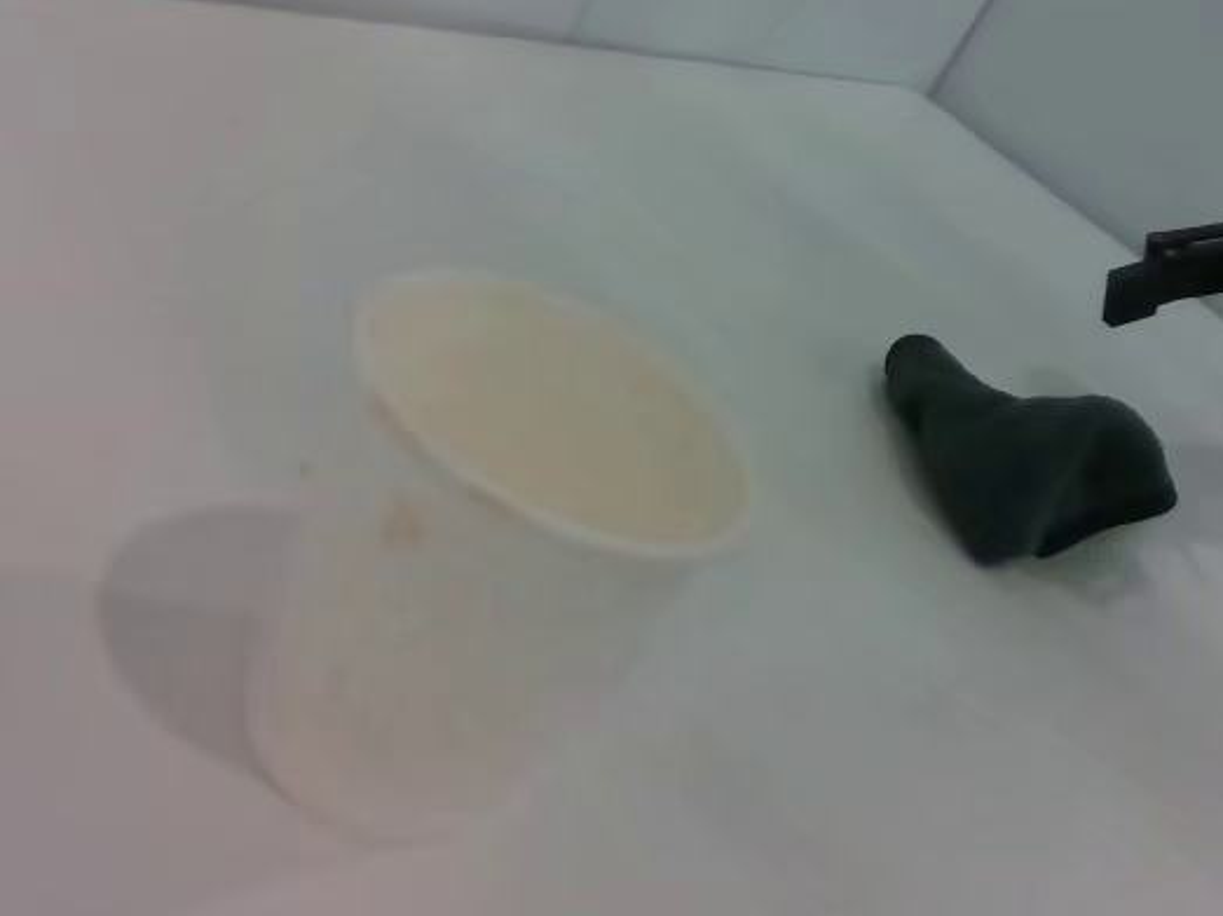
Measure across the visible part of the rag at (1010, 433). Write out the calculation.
Actual span ≈ 6.9 cm
Opposite edges: (917, 469), (1107, 397)
Span in pixels = √((1107 - 917)² + (469 - 397)²) = 203 px
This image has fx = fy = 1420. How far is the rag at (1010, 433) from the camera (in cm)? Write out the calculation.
Distance from the camera = focal length × actual span / span in pixels = 1420 × 6.9 / 203 = 48.3 cm
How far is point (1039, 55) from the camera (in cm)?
93.2
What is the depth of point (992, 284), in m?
0.702
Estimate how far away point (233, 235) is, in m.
0.383
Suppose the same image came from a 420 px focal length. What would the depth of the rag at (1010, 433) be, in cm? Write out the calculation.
Distance from the camera = focal length × actual span / span in pixels = 420 × 6.9 / 203 = 14.3 cm
